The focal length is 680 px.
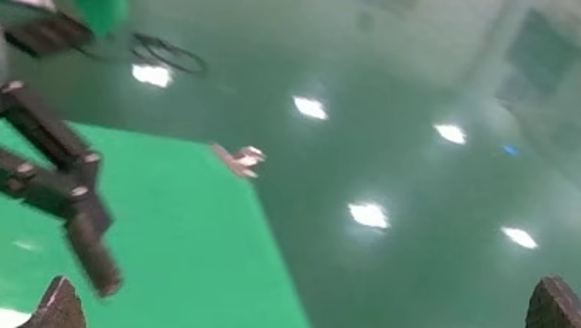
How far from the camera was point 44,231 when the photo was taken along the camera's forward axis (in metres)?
0.676

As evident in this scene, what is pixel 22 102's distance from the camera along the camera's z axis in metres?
0.322

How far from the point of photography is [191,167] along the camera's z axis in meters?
0.890

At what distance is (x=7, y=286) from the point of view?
1.970 feet
